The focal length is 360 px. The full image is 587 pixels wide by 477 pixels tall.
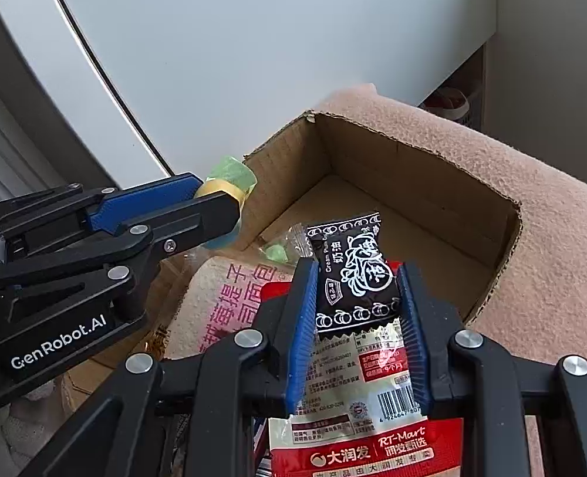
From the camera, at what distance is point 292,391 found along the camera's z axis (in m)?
0.073

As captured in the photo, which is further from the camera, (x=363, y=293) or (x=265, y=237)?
(x=265, y=237)

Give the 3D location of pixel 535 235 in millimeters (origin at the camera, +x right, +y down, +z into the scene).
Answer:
(157, 4, 200)

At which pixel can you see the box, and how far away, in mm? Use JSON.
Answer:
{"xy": [410, 166], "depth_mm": 206}

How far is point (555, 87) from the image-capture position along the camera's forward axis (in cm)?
50.5

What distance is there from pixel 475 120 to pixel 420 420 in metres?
0.759

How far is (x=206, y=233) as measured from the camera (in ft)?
0.467

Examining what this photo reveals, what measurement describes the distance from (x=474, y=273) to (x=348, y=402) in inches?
4.82

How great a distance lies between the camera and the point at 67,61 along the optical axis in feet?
0.604

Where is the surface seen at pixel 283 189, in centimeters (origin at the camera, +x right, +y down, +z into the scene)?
(-0.7, -3.6, 26.5)

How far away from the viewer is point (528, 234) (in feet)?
0.664

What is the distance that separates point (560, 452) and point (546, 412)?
0.014 m

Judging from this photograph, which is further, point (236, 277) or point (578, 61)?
point (578, 61)

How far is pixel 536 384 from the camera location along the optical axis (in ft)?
0.205

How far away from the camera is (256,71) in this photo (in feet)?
0.962

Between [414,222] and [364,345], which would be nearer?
[364,345]

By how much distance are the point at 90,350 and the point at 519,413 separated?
100mm

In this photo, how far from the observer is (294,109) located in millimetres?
345

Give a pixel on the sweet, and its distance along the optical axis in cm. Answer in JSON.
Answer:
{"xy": [229, 186], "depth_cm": 16.1}
